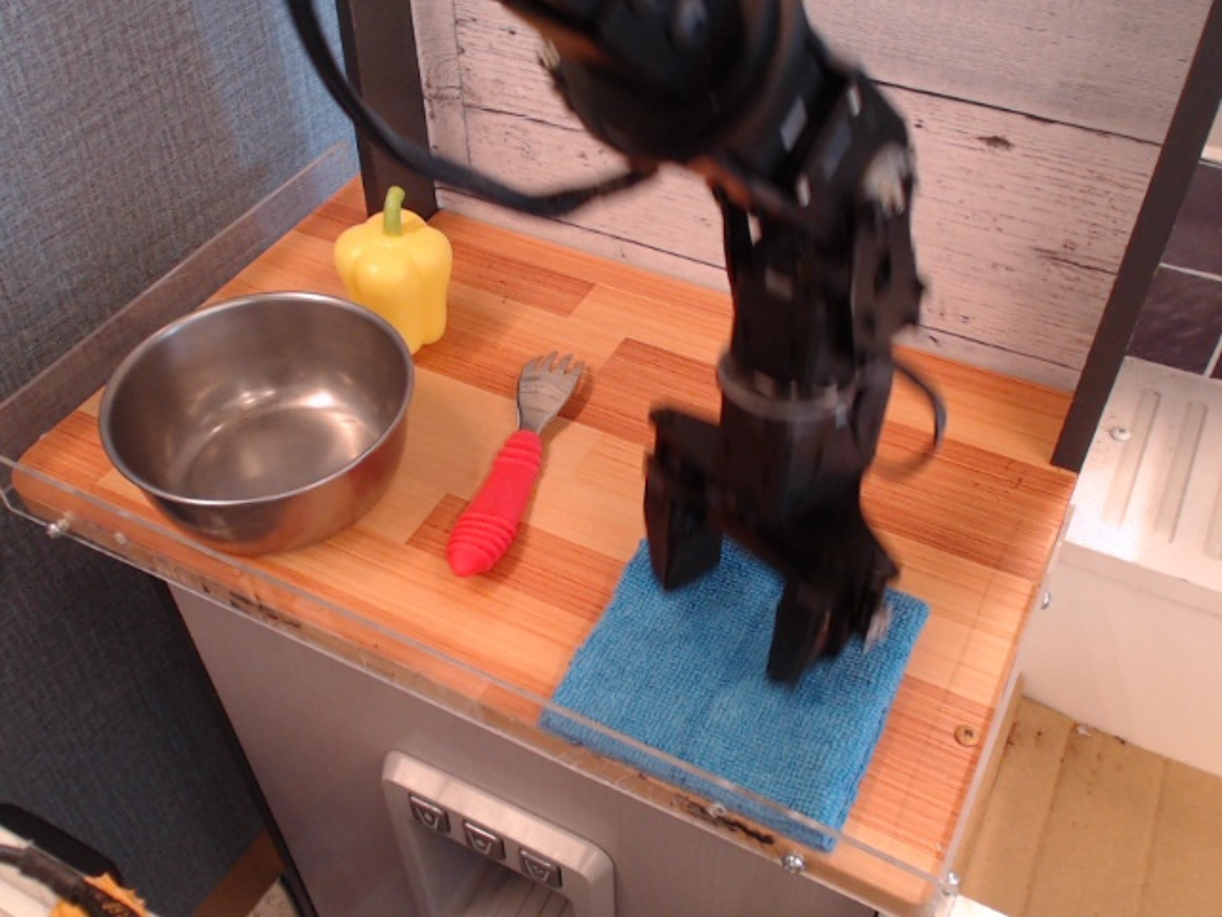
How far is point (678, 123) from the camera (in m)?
0.221
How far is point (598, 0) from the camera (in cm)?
18.9
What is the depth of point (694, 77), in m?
0.214
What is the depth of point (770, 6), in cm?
21.4
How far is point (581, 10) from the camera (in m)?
0.191
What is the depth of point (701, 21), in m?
0.209
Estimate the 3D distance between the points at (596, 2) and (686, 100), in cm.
3.0
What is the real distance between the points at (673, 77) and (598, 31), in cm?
2.4
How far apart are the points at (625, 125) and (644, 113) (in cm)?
0.8
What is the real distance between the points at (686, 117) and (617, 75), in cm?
1.5
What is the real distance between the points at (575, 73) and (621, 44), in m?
0.033
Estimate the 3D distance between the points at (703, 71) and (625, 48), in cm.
2.1
